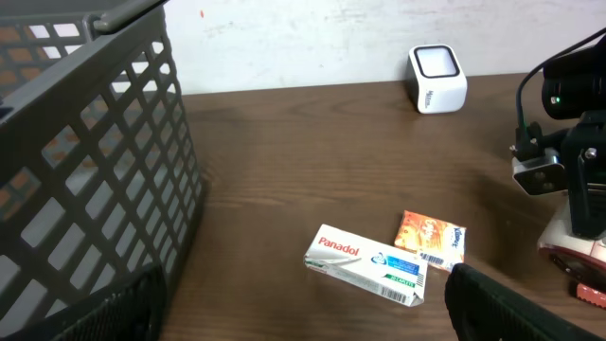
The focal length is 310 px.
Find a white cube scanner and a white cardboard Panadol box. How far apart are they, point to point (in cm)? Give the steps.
White cube scanner: at (434, 77), depth ≈ 54.1 cm
White cardboard Panadol box: at (373, 265), depth ≈ 33.2 cm
Difference in the image plane ≈ 30.9 cm
Depth difference = 54.1 − 33.2 = 20.9 cm
Straight-line distance = √(difference in the image plane² + depth difference²) = √(30.9² + 20.9²) = 37.3 cm
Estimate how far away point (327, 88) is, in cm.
65.7
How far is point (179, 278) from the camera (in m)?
0.354
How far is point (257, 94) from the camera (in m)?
0.661
